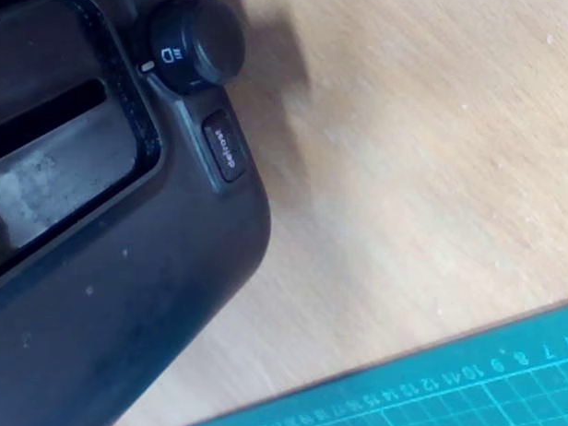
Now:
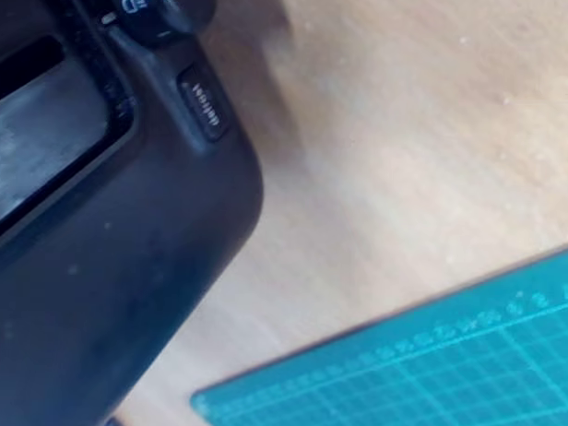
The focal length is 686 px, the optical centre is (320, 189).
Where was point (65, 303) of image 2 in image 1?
[82, 320]
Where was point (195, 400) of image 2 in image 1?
out of view
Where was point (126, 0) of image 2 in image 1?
[165, 51]
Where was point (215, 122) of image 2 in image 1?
[232, 164]
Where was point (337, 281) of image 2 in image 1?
[332, 325]
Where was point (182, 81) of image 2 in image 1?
[206, 126]
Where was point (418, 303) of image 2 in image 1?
[408, 352]
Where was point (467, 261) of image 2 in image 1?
[456, 314]
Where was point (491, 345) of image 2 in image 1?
[472, 400]
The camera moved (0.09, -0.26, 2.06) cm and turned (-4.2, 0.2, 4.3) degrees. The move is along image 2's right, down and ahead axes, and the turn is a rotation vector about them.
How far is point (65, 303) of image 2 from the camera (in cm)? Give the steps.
Match in image 1: (82, 320)
Lens distortion: small
With the camera's turn undone = (82, 320) rotated by (4.2, -0.2, -4.3) degrees = (91, 286)
Shift in x = 91 − 65 = 26 px
Pixels from centre = 91 − 320 = -229 px
Depth = (focal length × move right − pixels from centre × move ahead) ÷ shift = (686 × 0.09 − (-229) × 2.06) ÷ 26 = (61.74 − (-471.74)) ÷ 26 = 533.48 ÷ 26 = 20.5 cm
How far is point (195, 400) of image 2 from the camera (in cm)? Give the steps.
Match in image 1: out of view, so can't triangulate
Depth ≈ 49.8 cm
